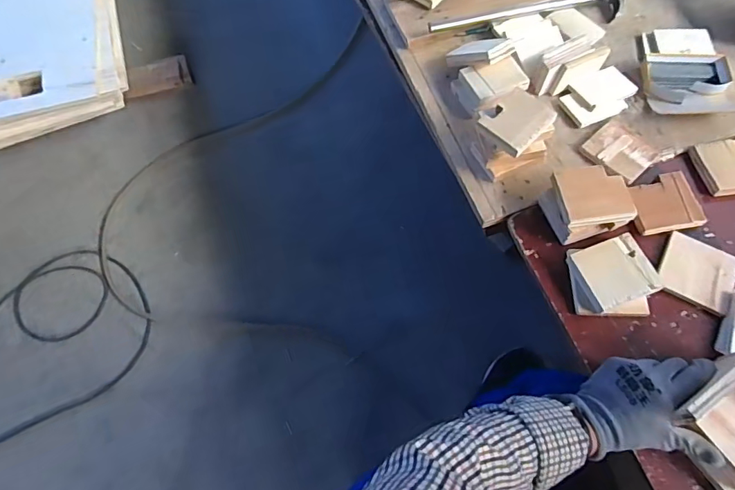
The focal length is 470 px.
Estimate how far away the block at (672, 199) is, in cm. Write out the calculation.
Endpoints: (634, 222), (703, 209)
Physical size ≈ 10.2 cm
Apparent size = √((703 − 634)² + (222 − 209)²) = 70 px
Distance from the camera = focal length × physical size ÷ apparent size = 470 × 10.2 ÷ 70 = 68.5 cm
